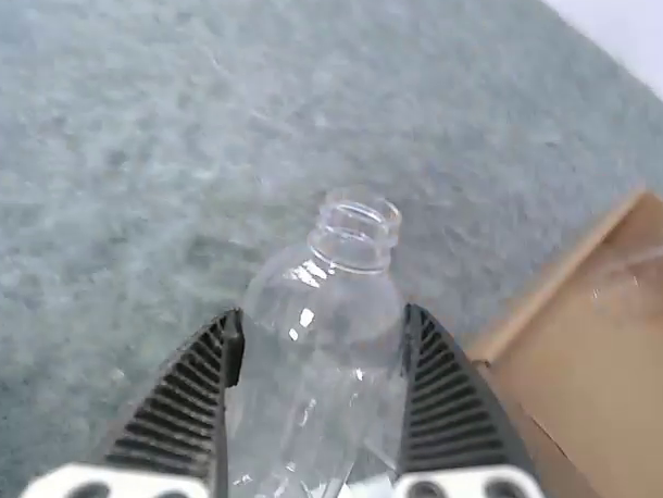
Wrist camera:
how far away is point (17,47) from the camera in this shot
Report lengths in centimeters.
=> 29.8
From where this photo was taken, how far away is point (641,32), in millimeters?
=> 466
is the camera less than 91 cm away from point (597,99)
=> yes
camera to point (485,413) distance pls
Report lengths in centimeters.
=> 9.3
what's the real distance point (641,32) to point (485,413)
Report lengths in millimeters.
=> 519
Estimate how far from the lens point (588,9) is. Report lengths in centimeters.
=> 47.7
